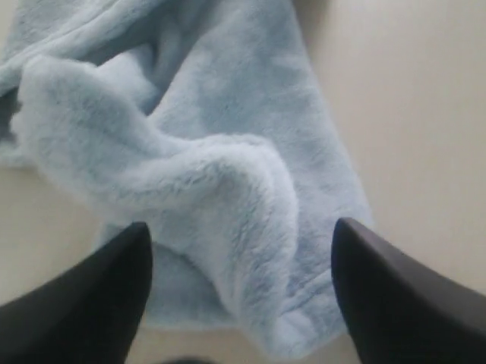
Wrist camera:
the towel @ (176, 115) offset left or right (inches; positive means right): -1.4
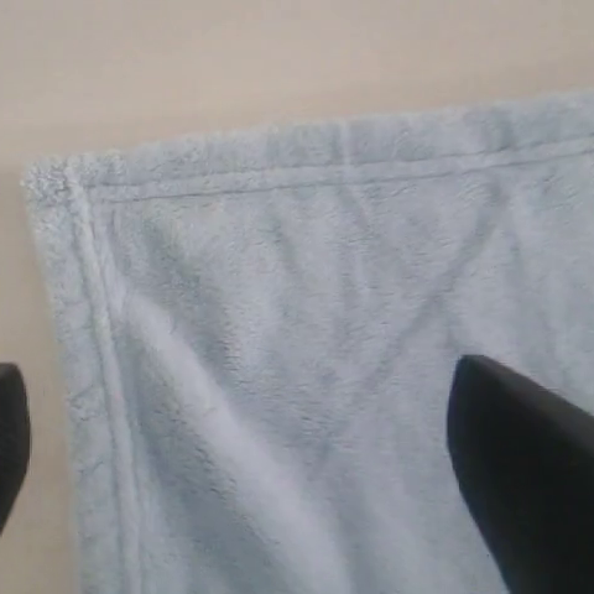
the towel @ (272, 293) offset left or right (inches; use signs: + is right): +0.4
